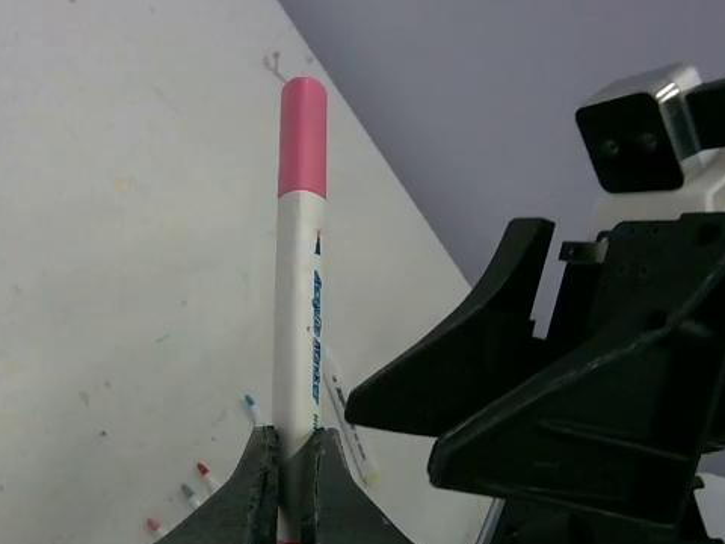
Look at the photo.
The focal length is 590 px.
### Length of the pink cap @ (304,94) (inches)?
about 1.2 inches

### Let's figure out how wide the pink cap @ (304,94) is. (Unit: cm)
about 1.2 centimetres

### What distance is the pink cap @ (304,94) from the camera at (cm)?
about 15.0 centimetres

